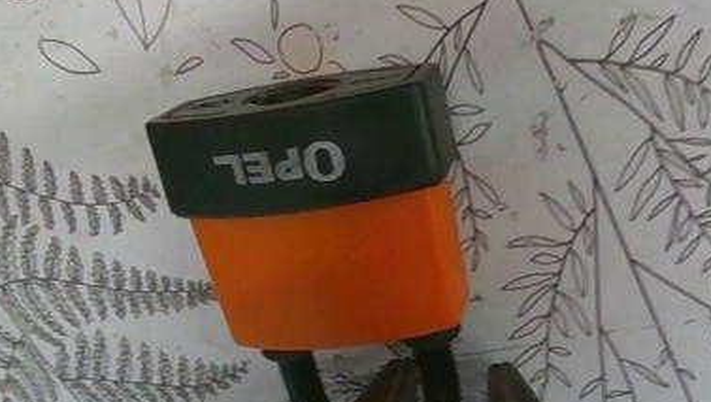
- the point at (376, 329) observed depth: 13.1 cm
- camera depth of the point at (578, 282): 13.8 cm
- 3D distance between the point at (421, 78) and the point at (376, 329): 4.1 cm
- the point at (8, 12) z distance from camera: 16.1 cm
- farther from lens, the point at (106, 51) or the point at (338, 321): the point at (106, 51)
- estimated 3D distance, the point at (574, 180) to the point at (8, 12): 10.8 cm
